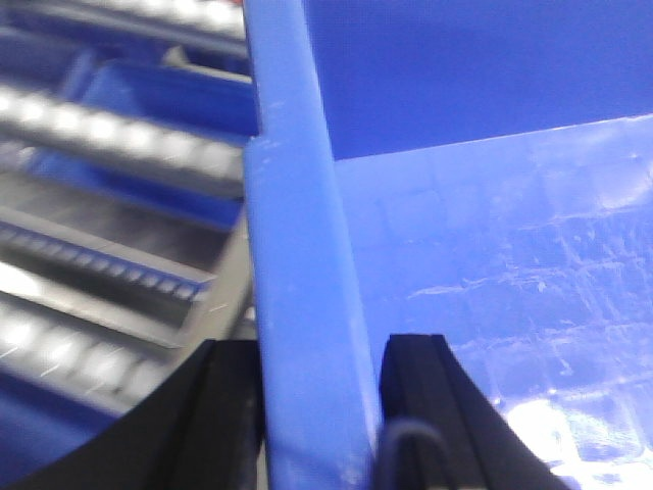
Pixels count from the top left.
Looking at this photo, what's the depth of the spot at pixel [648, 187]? Approximately 28.9 centimeters
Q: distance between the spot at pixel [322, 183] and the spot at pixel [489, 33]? Approximately 17.0 centimeters
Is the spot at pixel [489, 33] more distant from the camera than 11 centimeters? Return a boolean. True
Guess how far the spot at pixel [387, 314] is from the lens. Approximately 27.5 centimeters
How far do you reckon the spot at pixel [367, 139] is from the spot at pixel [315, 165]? Approximately 18.9 centimeters
